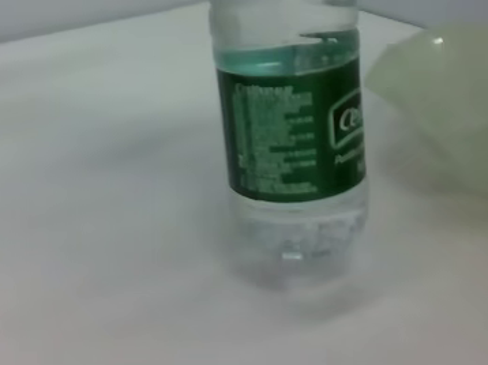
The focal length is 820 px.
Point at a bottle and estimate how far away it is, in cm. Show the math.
Position in the image: (284, 12)
Opposite edges: (214, 51), (357, 34)
Size in pixels = √((357 - 214)² + (51 - 34)²) = 144 px
Physical size ≈ 5.9 cm
Depth = focal length · physical size / size in pixels = 820 · 5.9 / 144 = 33.6 cm
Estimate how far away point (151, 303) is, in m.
0.370
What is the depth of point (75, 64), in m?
0.746
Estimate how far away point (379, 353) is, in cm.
32.3
